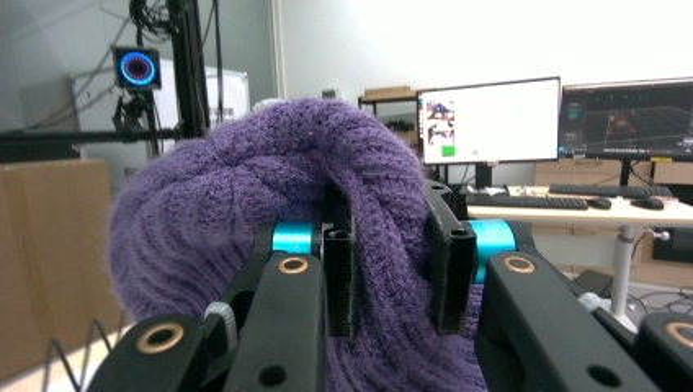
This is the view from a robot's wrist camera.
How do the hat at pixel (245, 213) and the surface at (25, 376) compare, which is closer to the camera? hat at pixel (245, 213)
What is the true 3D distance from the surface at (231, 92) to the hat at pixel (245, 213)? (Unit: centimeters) 244
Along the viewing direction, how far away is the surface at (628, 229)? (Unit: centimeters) 158
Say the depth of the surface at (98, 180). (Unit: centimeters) 178
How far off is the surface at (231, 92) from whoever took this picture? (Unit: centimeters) 233
